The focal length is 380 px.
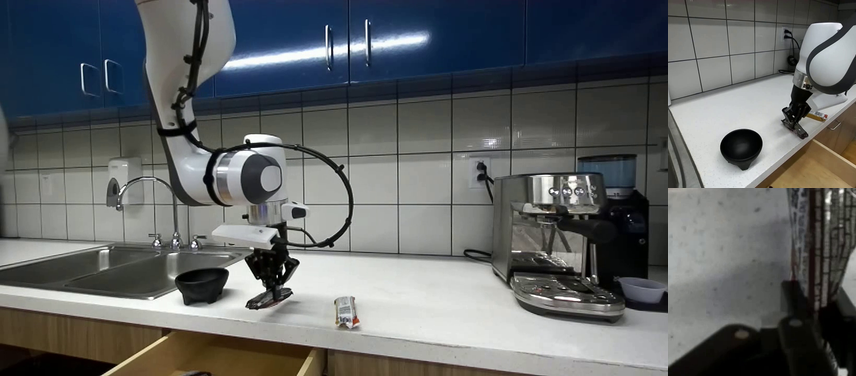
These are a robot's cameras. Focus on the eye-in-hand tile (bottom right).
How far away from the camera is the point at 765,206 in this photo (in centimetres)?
18.0

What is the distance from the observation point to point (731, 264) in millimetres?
194

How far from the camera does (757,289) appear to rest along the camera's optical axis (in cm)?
20.3

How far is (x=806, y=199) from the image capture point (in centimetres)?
12.9

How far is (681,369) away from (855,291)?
0.130m

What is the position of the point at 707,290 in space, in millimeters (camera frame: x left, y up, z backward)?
(29, -4, -200)

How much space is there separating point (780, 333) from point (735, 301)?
0.287 feet

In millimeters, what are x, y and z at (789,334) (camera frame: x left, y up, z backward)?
(-8, -16, -118)

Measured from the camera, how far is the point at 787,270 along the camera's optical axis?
0.199 metres

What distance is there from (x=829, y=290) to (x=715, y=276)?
0.232 feet

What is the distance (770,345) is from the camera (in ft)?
0.399

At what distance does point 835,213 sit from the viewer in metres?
0.131

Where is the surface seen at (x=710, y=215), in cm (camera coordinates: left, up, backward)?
(2.5, 3.2, -18.0)

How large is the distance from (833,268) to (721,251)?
0.221ft

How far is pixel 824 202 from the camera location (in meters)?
0.129

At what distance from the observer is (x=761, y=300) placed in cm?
20.7

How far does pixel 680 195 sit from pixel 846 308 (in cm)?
9.0
